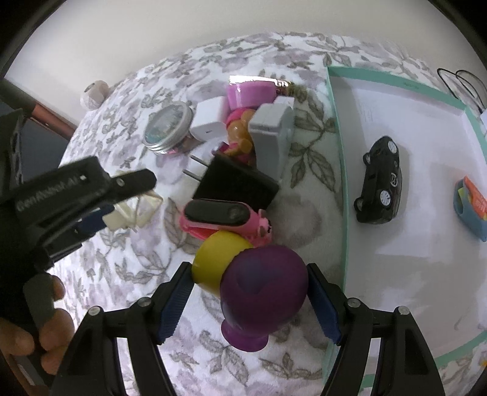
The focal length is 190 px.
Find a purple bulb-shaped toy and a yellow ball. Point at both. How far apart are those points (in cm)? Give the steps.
Purple bulb-shaped toy: at (262, 292), depth ≈ 8.0 cm
Yellow ball: at (219, 259), depth ≈ 9.8 cm
Offset across the image ≈ 2.5 cm
Depth offset = 9.8 - 8.0 = 1.8 cm
Total distance = sqrt(offset across the image^2 + depth offset^2) = sqrt(2.5^2 + 1.8^2) = 3.1 cm
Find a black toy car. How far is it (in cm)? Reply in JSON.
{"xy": [380, 180], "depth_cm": 10.5}
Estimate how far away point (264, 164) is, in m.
0.145
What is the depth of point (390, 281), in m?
0.110
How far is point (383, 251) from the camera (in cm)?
11.8
